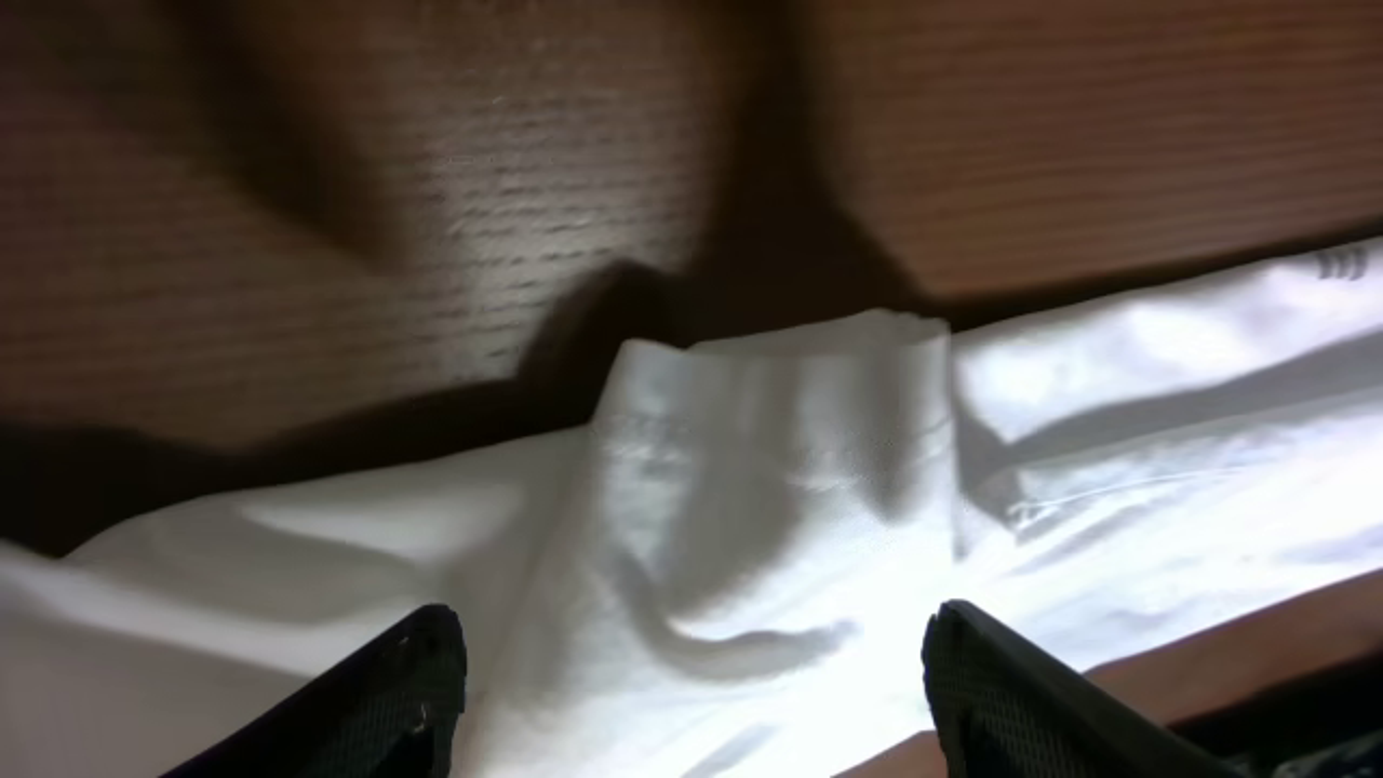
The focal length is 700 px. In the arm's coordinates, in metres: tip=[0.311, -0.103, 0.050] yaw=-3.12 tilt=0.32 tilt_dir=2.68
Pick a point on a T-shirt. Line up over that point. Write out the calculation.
T-shirt: pixel (781, 476)
Where the gripper would land: (632, 464)
Offset right in the picture ~ 0.027 m
Offset up in the picture ~ -0.006 m
Picture right, in the arm's axes = (cos(yaw), sin(yaw)) = (cos(-3.12), sin(-3.12)) = (-1.000, -0.022)
Picture up, in the arm's axes = (-sin(yaw), cos(yaw)) = (0.022, -1.000)
Move = offset right * picture right + offset up * picture up = 0.027 * (-1.000, -0.022) + (-0.006) * (0.022, -1.000) = (-0.027, 0.005) m
New position = tip + move = (0.311, -0.103) + (-0.027, 0.005) = (0.284, -0.098) m
Length of the move = sqrt((-0.027)**2 + 0.005**2) = 0.027 m
Lined up to begin with (within 0.02 m)? 0.027 >= 0.02, so no
